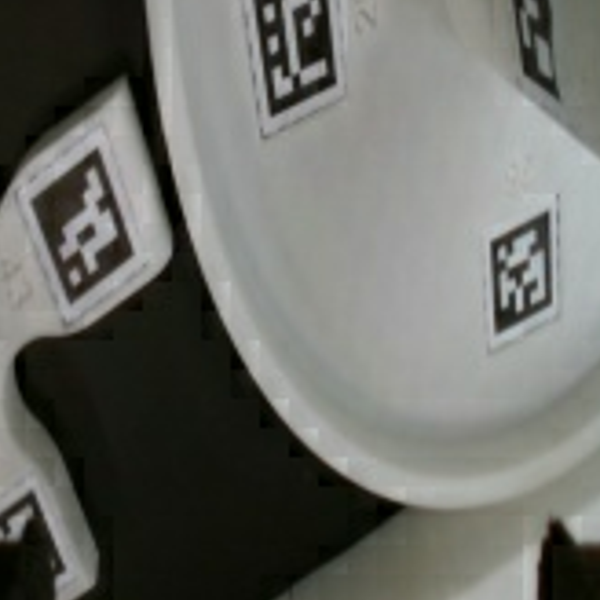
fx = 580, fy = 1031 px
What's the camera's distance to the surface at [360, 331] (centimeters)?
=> It's 18.9 cm away.
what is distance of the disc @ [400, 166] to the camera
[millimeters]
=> I'd estimate 177 mm.
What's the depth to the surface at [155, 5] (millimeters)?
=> It's 138 mm away.
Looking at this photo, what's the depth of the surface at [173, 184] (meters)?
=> Looks like 0.168 m.
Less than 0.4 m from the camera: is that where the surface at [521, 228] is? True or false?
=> True.
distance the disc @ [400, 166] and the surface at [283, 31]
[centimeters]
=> About 4.4 cm.
